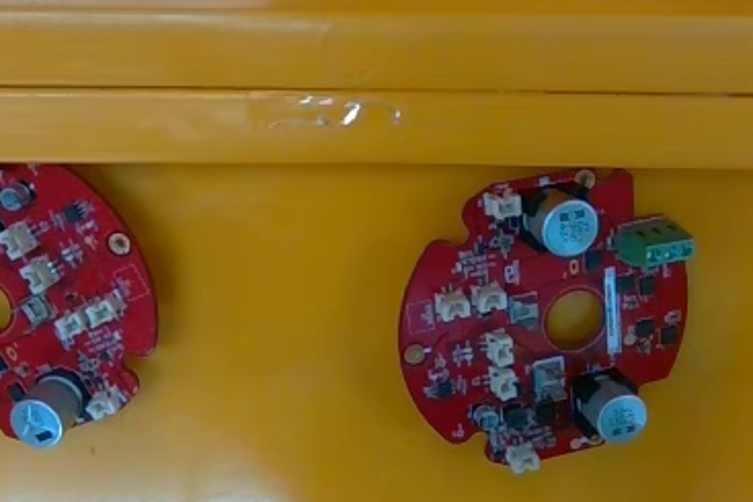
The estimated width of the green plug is 2.2 centimetres.
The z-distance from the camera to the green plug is 22.4 centimetres.
